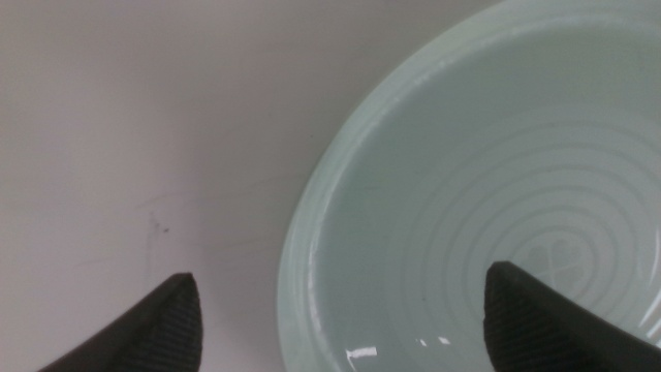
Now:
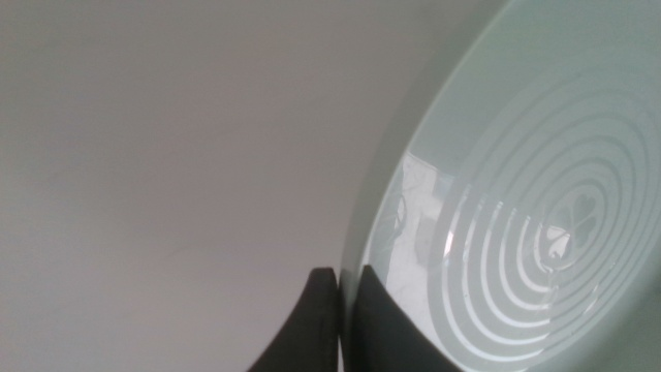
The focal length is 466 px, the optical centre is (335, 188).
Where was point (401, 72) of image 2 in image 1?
out of view
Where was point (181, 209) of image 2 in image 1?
[549, 164]
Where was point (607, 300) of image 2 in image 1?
out of view
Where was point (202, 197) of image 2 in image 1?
[575, 151]
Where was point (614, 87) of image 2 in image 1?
out of view
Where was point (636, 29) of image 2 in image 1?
out of view
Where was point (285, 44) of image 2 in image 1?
out of view
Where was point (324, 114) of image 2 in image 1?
out of view
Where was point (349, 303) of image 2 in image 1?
on the gripper
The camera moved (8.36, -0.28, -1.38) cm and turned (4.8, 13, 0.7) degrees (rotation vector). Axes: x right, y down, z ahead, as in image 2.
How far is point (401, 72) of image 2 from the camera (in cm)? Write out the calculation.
Match in image 1: out of view, so can't triangulate
Depth ≈ 17.6 cm
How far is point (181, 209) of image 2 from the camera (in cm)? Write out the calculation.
Match in image 1: (549, 164)
Lens distortion: small
Corrected for the turn = (549, 164) rotated by (-4.8, -13, -0.7) degrees = (431, 202)
Disparity in x = 431 − 181 = 250 px
Pixels from centre = 431 − 335 = 96 px
Depth = (focal length × move right − pixels from centre × move ahead) / disparity = (466 × 8.36 − 96 × (-1.38)) / 250 = (3895.76 − (-132.48)) / 250 = 4028.24 / 250 = 16.1 cm
